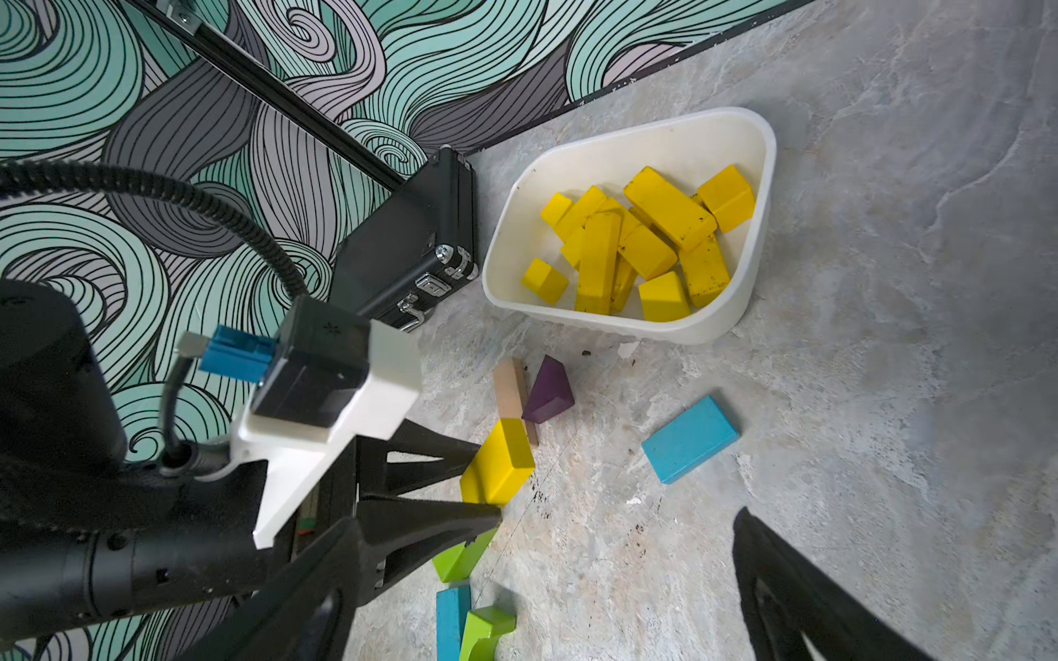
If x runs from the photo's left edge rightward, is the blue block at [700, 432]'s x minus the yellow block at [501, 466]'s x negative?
no
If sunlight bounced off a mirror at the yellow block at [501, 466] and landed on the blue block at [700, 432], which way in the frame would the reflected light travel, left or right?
right
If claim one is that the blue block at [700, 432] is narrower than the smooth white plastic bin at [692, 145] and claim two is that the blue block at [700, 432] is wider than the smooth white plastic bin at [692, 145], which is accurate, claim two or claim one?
claim one
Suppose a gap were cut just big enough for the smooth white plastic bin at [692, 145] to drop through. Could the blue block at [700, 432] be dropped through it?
yes
